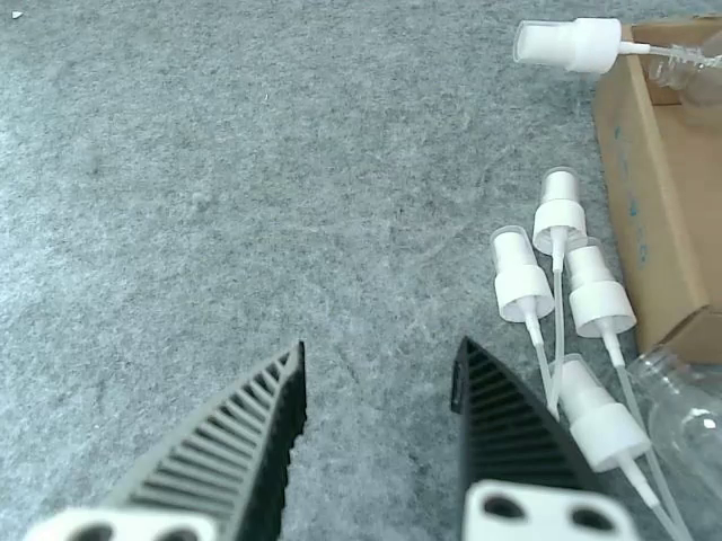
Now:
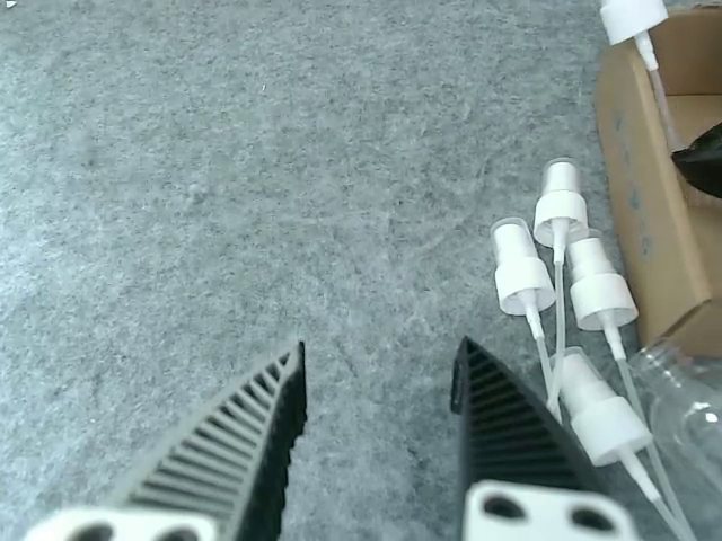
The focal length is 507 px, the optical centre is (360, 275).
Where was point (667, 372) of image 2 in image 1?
[665, 378]
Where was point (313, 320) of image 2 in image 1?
[314, 327]
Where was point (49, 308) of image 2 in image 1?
[53, 315]
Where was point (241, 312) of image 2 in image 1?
[244, 319]
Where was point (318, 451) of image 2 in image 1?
[320, 457]
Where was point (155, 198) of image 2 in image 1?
[158, 207]
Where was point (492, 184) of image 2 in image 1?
[491, 192]
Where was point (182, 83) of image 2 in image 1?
[185, 93]
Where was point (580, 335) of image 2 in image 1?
[579, 342]
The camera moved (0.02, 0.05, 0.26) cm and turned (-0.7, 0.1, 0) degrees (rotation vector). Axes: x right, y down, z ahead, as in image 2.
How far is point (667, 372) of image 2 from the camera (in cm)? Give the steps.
Match in image 1: (665, 378)
Lens distortion: small
With the camera's turn undone = (665, 378) rotated by (0.7, -0.1, 0) degrees = (663, 371)
Shift in x = 663 - 667 = -4 px, too small to triangulate
Depth by eye ≈ 18.9 cm
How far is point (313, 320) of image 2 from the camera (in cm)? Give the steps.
Match in image 1: (314, 327)
Lens distortion: small
With the camera's turn undone = (314, 327) rotated by (0.7, -0.1, 0) degrees = (313, 321)
Shift in y = 321 - 320 = 1 px, too small to triangulate
Depth by eye ≈ 21.4 cm
